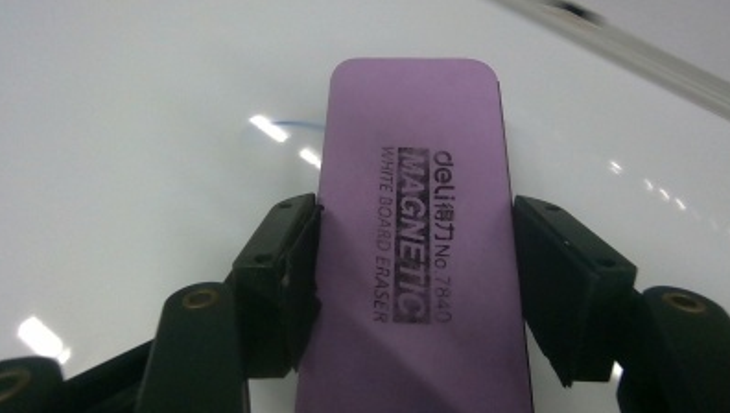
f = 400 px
### distance camera the purple magnetic eraser at (412, 227)
Reply in plain English.
Relative to the camera, the purple magnetic eraser at (412, 227) sits at a depth of 3 inches.

### Please report the distance between the lens and the spot at (668, 34). Reply in plain English.
Looking through the camera, the spot at (668, 34) is about 7 inches away.

### Depth estimate for the spot at (332, 327), please. Reply in plain English.
The spot at (332, 327) lies at roughly 3 inches from the camera.

### Could you work out the distance between the purple magnetic eraser at (412, 227) and the spot at (332, 327)? Reply in plain English.
The direct distance between the purple magnetic eraser at (412, 227) and the spot at (332, 327) works out to 1 inch.

### Is the distance from the camera to the spot at (32, 305) smaller than the distance from the camera to the spot at (253, 240)? Return a boolean.
False

### farther from camera: the spot at (89, 201) than the spot at (465, 89)? Return a boolean.
True

